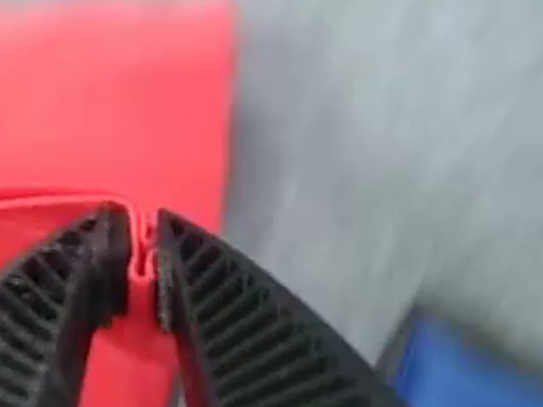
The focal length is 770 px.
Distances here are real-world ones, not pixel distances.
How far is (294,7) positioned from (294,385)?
0.697ft

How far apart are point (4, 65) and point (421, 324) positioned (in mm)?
155

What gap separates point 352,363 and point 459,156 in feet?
0.697

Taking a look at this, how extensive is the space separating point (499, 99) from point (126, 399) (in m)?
0.177

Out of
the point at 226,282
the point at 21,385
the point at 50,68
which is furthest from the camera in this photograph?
the point at 50,68

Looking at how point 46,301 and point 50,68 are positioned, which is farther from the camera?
point 50,68

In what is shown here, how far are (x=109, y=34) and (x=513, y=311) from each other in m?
0.176

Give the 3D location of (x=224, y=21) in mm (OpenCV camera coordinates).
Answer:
(-15, -59, 245)

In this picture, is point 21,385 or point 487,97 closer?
point 21,385

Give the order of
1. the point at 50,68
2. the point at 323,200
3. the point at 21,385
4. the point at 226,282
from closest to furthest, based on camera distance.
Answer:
the point at 21,385 < the point at 226,282 < the point at 50,68 < the point at 323,200

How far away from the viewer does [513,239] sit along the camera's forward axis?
0.301 metres

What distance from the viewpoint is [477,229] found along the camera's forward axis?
0.297 m

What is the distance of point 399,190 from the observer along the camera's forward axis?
11.45 inches

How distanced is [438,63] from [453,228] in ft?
0.205

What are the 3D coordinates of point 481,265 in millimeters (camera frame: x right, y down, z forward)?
(75, 22, 296)

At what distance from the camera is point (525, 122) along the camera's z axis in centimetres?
30.7

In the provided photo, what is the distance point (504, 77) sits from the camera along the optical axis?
30.7cm

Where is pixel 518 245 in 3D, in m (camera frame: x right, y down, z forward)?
(0.090, 0.014, 0.301)

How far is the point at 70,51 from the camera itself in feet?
0.798

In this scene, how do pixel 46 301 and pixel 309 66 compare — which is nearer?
pixel 46 301

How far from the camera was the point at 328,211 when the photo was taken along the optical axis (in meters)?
0.283

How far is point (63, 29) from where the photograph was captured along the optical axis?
0.809 feet

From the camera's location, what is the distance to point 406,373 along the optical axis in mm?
239
